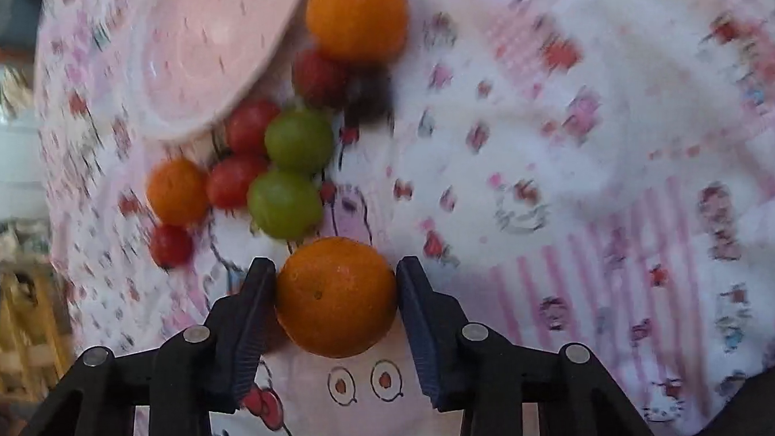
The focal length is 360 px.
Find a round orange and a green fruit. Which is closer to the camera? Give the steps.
Round orange: at (335, 288), depth ≈ 10.0 cm
Green fruit: at (284, 203), depth ≈ 14.7 cm
Depths: 10.0 < 14.7
Answer: round orange
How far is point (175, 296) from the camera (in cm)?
20.1
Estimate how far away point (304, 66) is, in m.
0.158
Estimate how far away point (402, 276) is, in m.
0.106
